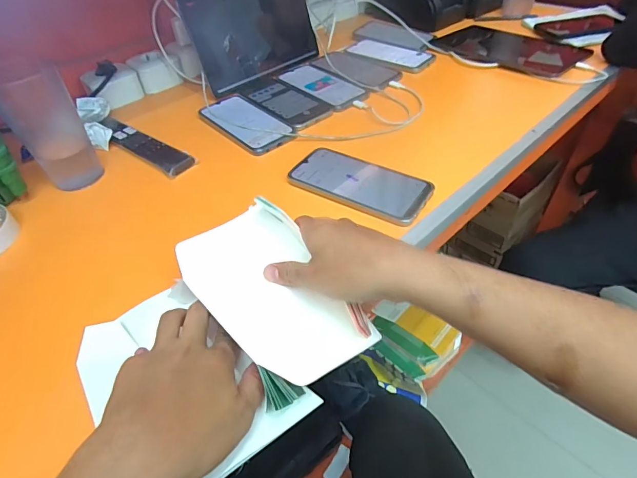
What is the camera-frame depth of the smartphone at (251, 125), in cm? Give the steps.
Edge pixels: (210, 104), (279, 146)
Actual size across the line of sight ≈ 12.5 cm
Apparent size = √((279 - 210)² + (146 - 104)²) = 81 px
Focal length ≈ 390 px
Distance = focal length · actual size / apparent size = 390 · 12.5 / 81 = 60.2 cm
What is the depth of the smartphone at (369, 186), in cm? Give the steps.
Edge pixels: (294, 166), (422, 209)
Actual size across the line of sight ≈ 16.7 cm
Apparent size = √((422 - 294)² + (209 - 166)²) = 135 px
Distance = focal length · actual size / apparent size = 390 · 16.7 / 135 = 48.2 cm
